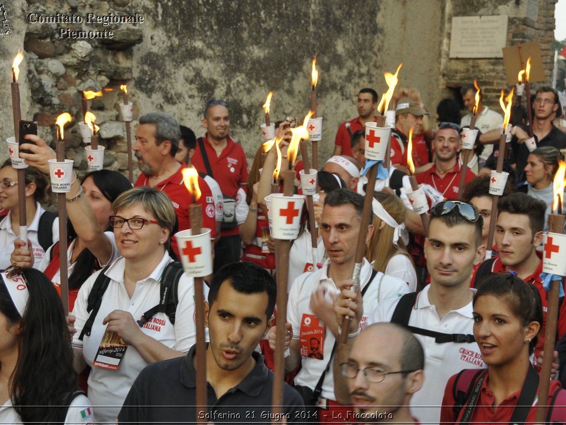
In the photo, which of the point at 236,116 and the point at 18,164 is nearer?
the point at 18,164

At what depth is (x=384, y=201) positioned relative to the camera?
4800mm

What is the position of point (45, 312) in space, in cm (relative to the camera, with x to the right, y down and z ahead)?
(-102, 43, 296)

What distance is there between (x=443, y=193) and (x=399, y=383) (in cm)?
462

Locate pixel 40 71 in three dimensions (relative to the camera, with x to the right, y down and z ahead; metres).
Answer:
(-2.28, -1.33, 6.49)

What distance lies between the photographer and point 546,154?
596 centimetres

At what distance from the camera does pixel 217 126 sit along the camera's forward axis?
7190 millimetres

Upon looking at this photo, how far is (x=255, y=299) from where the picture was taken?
2.69m

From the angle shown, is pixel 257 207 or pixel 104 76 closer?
pixel 257 207

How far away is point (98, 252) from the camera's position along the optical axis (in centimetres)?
390

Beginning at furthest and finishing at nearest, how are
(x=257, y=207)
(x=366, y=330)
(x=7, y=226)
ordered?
1. (x=257, y=207)
2. (x=7, y=226)
3. (x=366, y=330)

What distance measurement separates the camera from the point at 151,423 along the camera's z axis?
8.22 feet

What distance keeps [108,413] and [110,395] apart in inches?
3.3

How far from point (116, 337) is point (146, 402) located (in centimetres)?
80

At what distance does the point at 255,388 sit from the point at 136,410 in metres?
0.45

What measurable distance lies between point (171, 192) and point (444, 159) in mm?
2920

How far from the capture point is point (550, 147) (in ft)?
20.0

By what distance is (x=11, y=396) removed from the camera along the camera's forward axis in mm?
2815

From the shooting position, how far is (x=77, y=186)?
12.1 ft

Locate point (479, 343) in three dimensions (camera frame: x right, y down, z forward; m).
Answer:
(0.81, 0.54, 2.81)

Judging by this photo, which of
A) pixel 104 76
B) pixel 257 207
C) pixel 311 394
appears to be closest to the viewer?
pixel 311 394

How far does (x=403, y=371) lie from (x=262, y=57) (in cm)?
781

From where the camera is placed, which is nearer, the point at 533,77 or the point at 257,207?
the point at 257,207
